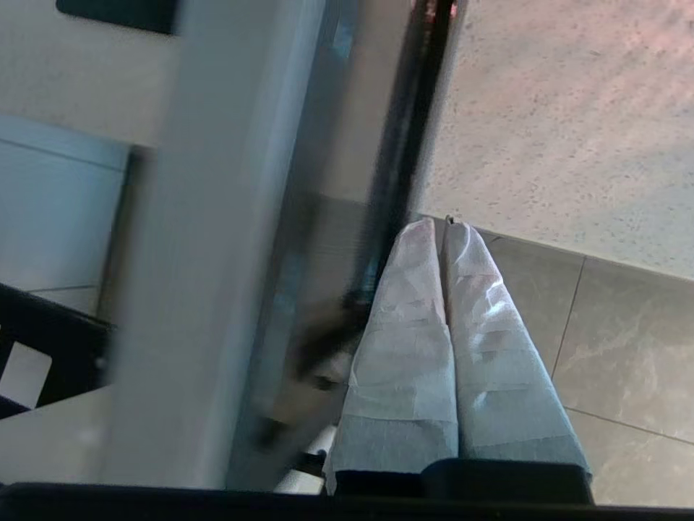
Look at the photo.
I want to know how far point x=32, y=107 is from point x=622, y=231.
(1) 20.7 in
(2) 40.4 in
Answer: 1
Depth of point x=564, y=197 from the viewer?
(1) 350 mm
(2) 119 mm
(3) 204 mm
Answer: 1
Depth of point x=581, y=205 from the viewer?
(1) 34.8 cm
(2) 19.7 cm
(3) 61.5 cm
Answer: 1
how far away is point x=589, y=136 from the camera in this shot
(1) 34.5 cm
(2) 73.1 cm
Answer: 1
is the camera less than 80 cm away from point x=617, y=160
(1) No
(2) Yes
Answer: 2
